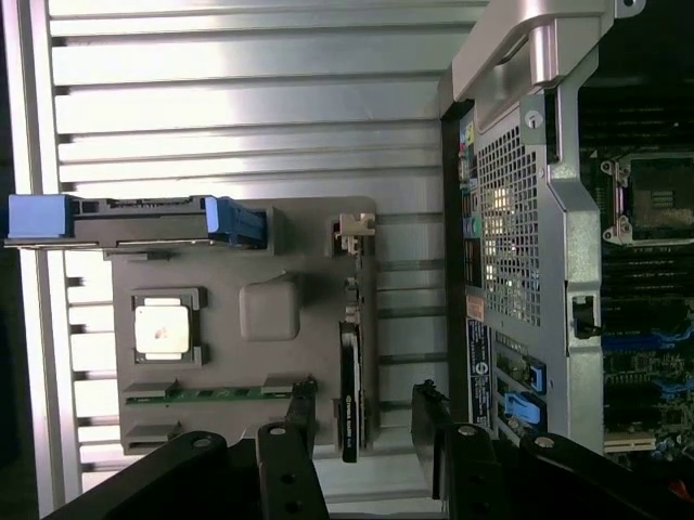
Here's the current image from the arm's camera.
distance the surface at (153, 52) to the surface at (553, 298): 35.9 cm.
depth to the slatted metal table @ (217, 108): 35.7 cm.
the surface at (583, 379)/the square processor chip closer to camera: The surface at (583, 379).
